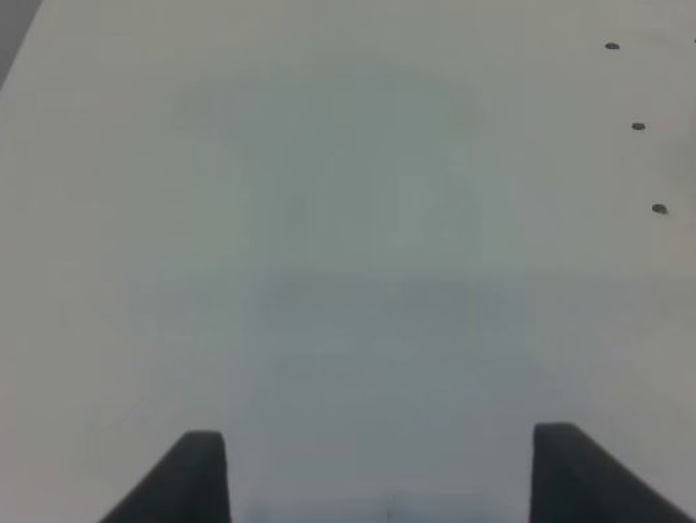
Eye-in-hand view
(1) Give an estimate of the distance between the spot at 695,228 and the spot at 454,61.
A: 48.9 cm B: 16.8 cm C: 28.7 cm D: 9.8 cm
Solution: B
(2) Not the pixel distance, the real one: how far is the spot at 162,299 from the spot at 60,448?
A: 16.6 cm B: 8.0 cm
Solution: B
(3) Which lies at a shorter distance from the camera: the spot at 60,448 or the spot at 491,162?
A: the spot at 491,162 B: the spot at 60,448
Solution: B
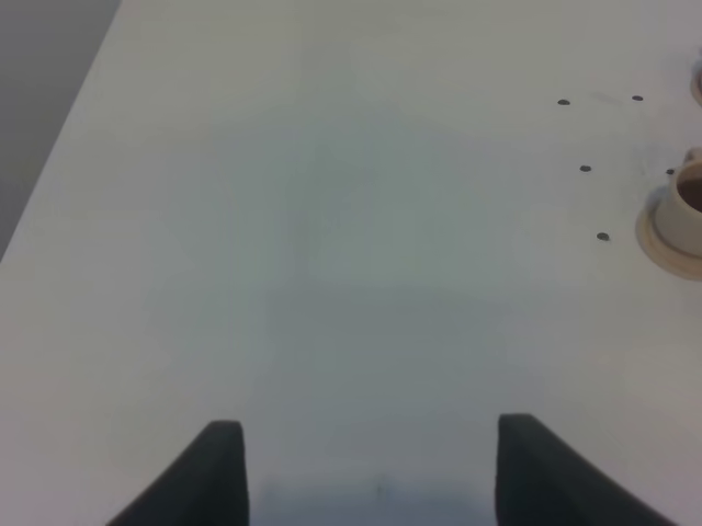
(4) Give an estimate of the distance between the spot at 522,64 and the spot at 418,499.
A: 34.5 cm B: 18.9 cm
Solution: A
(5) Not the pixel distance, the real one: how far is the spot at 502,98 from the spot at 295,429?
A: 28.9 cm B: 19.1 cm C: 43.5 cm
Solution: A
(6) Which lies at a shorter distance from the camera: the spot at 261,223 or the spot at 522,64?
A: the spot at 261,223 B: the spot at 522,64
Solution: A
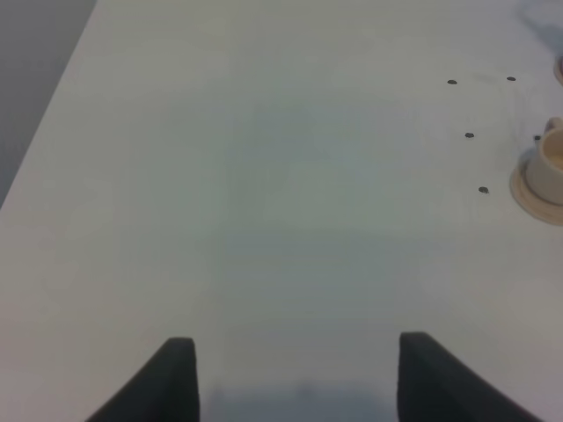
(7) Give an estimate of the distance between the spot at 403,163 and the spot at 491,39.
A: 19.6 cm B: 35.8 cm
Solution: A
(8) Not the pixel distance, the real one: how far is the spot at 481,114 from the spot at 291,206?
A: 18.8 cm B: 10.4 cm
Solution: A
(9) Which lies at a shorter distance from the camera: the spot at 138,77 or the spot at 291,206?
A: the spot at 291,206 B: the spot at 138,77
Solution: A
